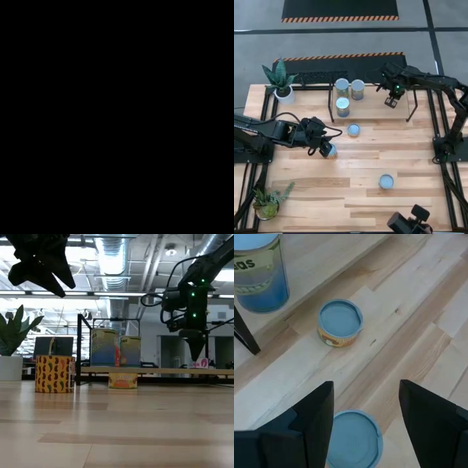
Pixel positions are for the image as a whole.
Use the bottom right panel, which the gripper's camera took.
Determine if the end effector, advanced 6 centimetres along its pointing direction, would still be short of the can located at 355,439. Yes or no?

yes

What's the left-right and up-down distance between where the gripper is pointing and the can located at 355,439, in cm? Use signs: + is right and up.

(-0.2, -10.6)

